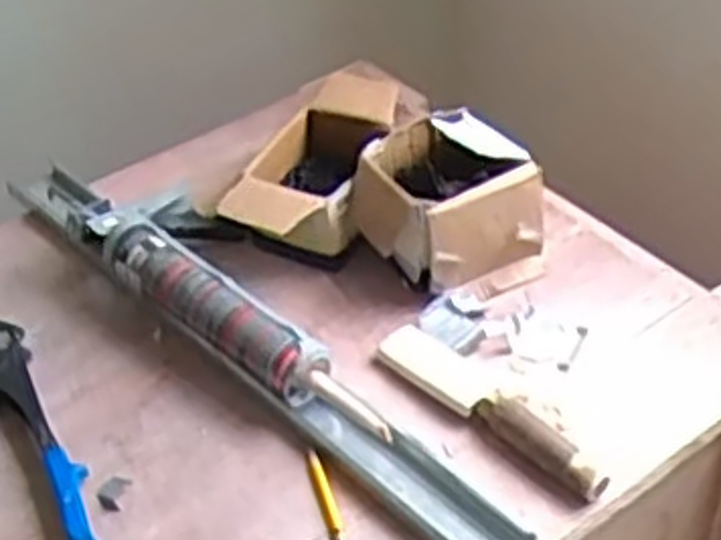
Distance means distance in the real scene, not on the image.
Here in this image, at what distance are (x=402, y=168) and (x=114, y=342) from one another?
0.293m

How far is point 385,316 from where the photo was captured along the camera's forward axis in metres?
1.003

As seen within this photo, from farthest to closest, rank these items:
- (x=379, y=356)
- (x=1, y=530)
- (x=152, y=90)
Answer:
(x=152, y=90) > (x=379, y=356) > (x=1, y=530)

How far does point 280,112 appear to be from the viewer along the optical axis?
1255mm

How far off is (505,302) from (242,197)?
242 mm

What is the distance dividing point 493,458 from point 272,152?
1.127ft

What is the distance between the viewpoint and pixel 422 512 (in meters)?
0.846

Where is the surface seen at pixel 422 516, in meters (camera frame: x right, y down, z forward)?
(0.045, 0.177, 0.845)

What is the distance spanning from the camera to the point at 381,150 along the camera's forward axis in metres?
1.029

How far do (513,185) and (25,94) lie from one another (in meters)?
0.522

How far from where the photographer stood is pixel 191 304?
955 mm

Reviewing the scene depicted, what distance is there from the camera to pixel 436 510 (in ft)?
2.769

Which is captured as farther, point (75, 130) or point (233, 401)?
point (75, 130)

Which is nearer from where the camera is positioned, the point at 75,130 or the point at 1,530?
the point at 1,530

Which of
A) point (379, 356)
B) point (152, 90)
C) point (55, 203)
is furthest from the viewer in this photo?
point (152, 90)

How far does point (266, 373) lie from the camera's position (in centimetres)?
90.5

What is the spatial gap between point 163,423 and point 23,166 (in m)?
0.504

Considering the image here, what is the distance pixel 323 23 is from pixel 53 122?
1.044ft

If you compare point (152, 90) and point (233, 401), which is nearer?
point (233, 401)

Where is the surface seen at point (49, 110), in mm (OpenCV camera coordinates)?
(-326, -168, 1235)

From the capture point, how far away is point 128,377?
3.180ft

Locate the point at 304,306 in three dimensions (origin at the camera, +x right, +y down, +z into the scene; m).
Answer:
(-0.048, 0.031, 1.014)

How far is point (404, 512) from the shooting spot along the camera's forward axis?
0.847m
